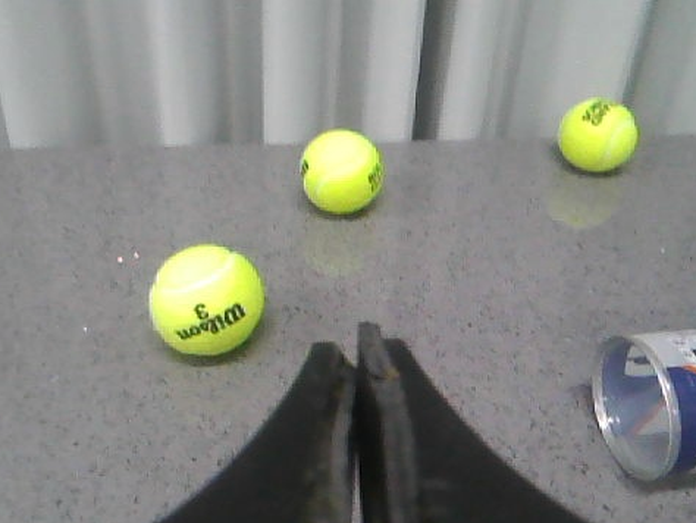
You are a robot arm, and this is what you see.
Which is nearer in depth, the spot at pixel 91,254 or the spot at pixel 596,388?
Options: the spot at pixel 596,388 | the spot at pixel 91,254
the spot at pixel 596,388
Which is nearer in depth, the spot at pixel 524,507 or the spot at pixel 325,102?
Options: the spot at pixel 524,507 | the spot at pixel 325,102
the spot at pixel 524,507
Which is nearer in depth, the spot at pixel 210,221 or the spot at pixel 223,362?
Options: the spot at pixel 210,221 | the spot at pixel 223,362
the spot at pixel 223,362
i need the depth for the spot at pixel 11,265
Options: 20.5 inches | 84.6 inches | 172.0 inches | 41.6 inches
20.5 inches
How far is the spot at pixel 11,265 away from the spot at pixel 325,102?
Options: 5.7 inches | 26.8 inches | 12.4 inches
12.4 inches
